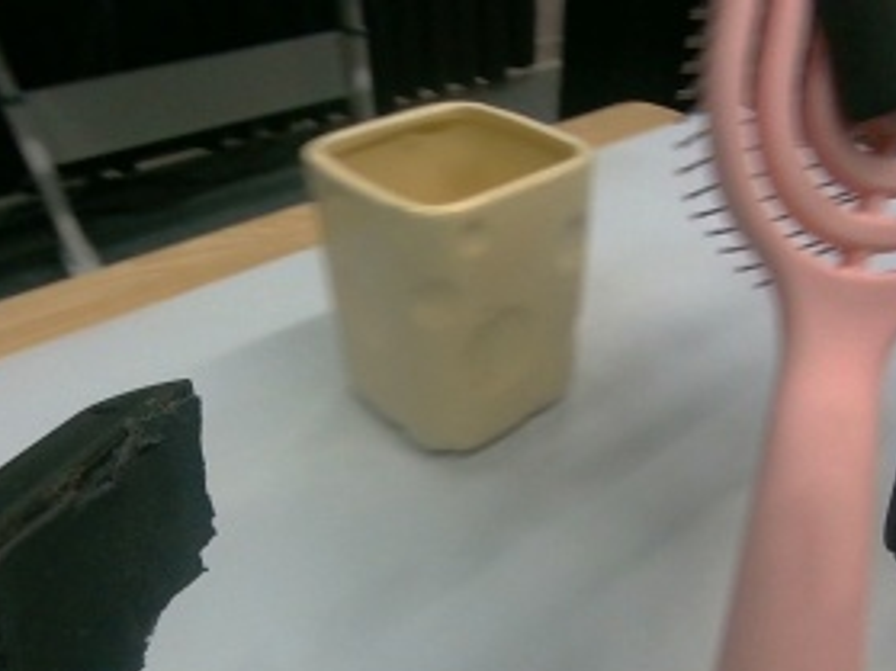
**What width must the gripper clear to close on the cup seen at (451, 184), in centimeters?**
About 10 cm across.

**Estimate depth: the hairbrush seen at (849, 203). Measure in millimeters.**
That's 131 mm.

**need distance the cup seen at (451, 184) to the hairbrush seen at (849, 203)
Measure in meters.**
Roughly 0.19 m.

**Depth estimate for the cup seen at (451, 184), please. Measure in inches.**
Roughly 12 in.

